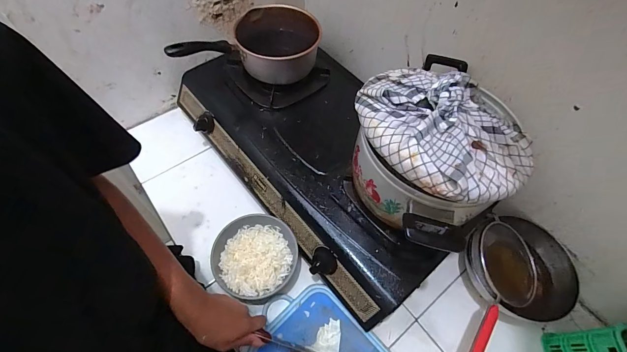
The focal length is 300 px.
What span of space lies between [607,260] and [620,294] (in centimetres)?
7.6

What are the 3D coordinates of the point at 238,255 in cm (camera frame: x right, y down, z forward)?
(-14.4, 15.3, 58.6)

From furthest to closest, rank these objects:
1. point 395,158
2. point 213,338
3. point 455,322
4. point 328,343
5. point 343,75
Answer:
point 343,75
point 455,322
point 328,343
point 213,338
point 395,158

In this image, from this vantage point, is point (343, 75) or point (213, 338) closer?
point (213, 338)

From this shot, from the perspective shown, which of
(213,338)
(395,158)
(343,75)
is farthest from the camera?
(343,75)

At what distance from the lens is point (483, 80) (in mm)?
555

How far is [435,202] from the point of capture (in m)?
0.410

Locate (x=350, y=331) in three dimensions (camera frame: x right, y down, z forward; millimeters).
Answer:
(68, 284, 556)

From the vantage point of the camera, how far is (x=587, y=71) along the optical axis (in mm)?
436

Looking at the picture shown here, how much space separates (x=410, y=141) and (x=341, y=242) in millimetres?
254

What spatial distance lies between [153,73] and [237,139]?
274 mm

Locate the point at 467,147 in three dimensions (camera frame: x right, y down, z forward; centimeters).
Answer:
(18.8, -3.5, 37.2)

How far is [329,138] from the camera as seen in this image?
660mm

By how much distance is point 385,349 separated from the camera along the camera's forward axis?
0.552 m

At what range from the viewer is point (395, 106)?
405mm

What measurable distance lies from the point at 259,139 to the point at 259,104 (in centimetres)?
9.6

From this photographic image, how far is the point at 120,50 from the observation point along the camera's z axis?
639 millimetres

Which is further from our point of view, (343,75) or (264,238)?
(343,75)

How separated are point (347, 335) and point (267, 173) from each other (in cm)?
34.1

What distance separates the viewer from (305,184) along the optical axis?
1.974ft

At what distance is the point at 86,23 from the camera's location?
57.2cm

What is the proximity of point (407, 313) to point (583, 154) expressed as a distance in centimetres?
41.4
